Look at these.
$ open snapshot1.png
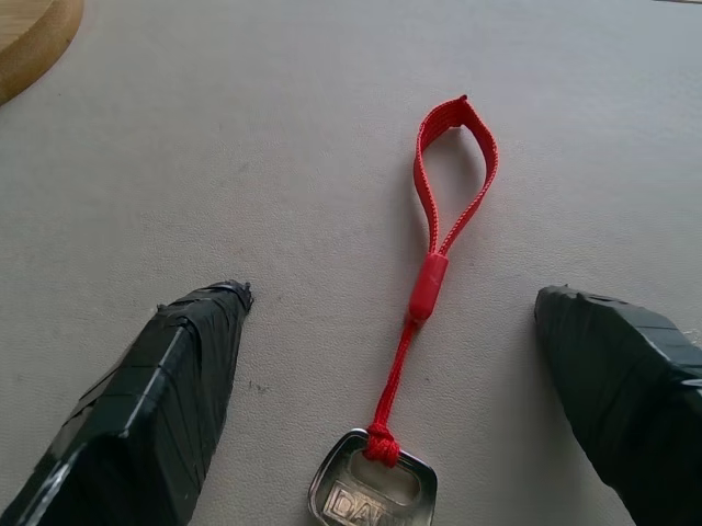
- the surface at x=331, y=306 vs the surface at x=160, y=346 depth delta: 4 centimeters
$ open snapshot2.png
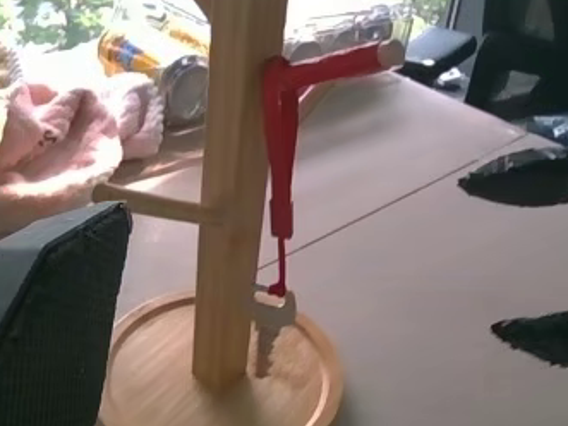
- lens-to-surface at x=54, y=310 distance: 7 centimeters
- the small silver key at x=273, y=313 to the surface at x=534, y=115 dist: 95 centimeters
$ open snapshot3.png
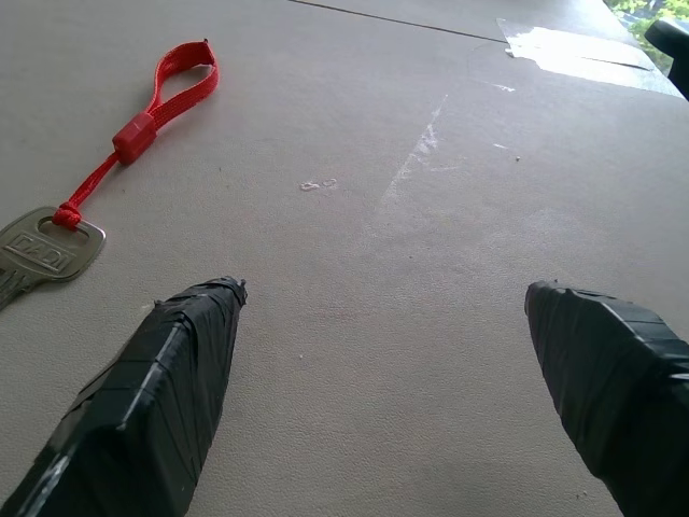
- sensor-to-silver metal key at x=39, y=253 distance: 12 centimeters
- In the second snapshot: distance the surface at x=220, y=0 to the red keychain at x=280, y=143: 6 centimeters
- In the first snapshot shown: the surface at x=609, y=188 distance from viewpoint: 12 centimeters
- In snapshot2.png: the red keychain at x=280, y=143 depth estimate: 26 centimeters
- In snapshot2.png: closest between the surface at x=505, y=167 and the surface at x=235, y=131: The surface at x=235, y=131
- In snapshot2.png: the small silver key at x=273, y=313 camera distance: 32 centimeters
